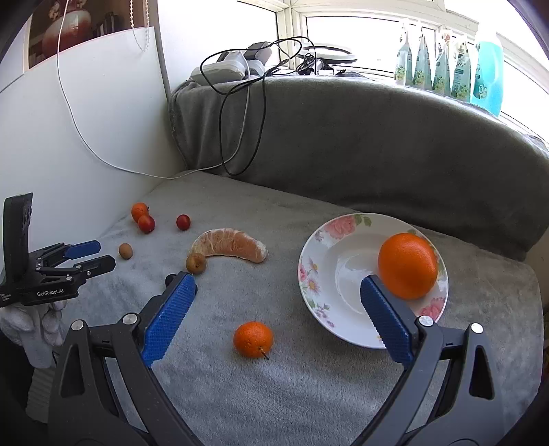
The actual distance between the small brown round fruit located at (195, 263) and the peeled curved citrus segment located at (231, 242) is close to 5.7 cm.
